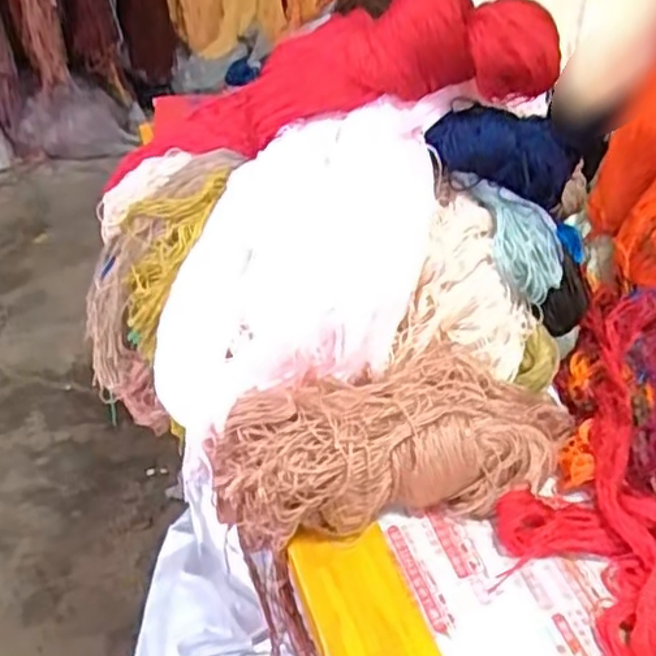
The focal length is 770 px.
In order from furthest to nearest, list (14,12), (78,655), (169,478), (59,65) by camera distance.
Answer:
(59,65) > (14,12) > (169,478) > (78,655)

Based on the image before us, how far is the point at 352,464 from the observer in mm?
479

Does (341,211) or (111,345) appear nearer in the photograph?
(341,211)

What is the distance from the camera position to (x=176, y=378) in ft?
1.92

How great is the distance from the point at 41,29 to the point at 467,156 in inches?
86.58

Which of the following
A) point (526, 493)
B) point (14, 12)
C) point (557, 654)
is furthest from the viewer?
point (14, 12)

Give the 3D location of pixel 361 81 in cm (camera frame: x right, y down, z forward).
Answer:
(2.4, -17.8, 55.6)

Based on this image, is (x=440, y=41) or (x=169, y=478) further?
(x=169, y=478)

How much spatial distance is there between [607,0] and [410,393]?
1.516 ft

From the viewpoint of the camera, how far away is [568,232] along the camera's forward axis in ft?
2.10

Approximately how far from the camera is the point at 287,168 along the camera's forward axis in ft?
1.85

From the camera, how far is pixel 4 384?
162.9cm

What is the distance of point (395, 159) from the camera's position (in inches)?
22.52

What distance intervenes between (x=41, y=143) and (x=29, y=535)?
1.55 metres

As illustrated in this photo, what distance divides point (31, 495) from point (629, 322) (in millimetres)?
1144

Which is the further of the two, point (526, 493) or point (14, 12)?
point (14, 12)

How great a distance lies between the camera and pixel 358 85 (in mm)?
558

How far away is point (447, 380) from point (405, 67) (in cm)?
22.8

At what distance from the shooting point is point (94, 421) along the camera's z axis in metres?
1.52

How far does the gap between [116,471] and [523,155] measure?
110.6cm

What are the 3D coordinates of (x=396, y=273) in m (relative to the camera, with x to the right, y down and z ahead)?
(0.049, -0.039, 0.550)

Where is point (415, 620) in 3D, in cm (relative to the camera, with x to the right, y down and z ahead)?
(5.2, 17.4, 45.9)

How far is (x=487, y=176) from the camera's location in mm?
568
